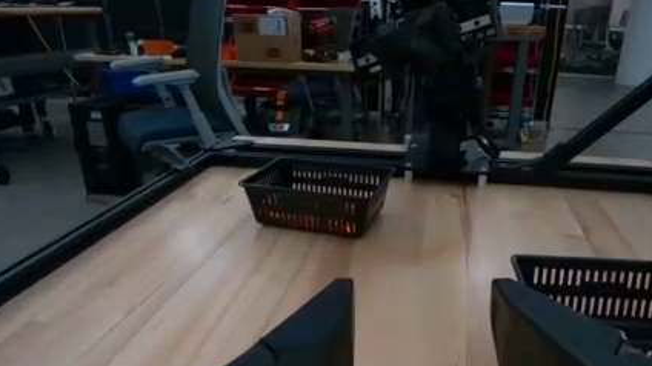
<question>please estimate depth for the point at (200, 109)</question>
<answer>The distance from the camera to the point at (200, 109) is 2.4 m.</answer>
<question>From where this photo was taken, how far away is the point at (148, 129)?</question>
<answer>The z-distance from the camera to the point at (148, 129) is 2.3 m.</answer>
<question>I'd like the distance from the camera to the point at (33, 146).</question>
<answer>In this image, the depth of the point at (33, 146) is roughly 4.0 m.</answer>
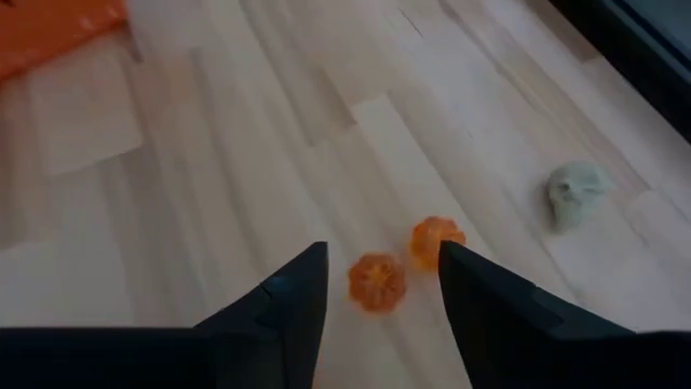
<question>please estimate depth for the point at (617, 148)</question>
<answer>The distance from the camera to the point at (617, 148) is 0.2 m.</answer>
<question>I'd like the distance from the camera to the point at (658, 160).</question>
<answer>In this image, the depth of the point at (658, 160) is roughly 0.2 m.</answer>
